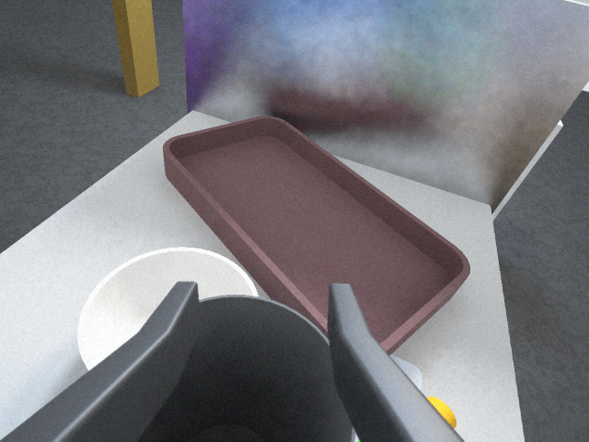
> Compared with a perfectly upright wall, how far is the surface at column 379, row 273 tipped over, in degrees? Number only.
90
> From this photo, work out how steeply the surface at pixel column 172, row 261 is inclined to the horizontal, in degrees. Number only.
79
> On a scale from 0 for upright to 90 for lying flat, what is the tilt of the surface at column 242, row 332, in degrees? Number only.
0
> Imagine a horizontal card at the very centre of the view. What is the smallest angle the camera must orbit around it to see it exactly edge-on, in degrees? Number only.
42
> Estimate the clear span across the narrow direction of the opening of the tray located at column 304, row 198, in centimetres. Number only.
20.5
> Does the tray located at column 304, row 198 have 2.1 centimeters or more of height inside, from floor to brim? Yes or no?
Yes.
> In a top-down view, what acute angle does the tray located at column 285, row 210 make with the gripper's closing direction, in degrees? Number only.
49
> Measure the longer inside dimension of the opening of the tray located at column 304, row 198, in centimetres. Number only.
39.6
